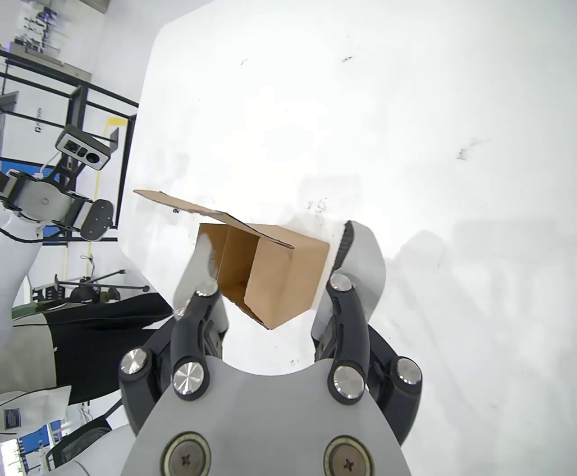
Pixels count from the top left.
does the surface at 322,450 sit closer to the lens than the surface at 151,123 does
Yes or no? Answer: Yes
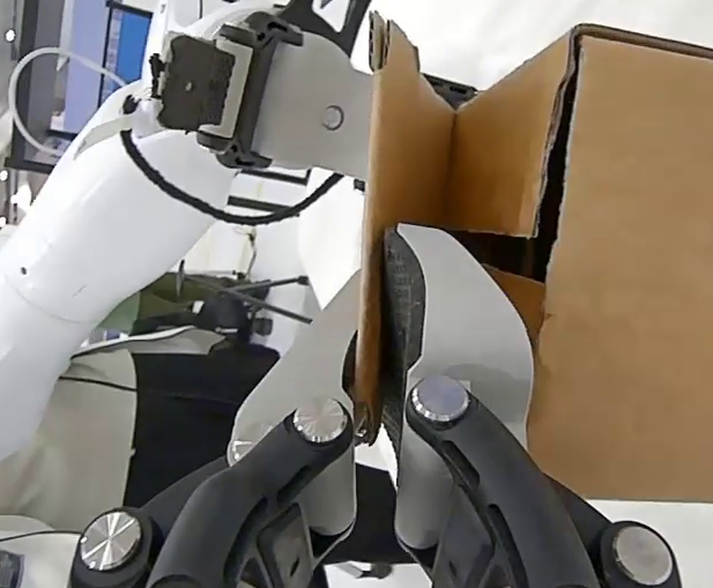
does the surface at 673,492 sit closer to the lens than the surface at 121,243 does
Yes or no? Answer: Yes
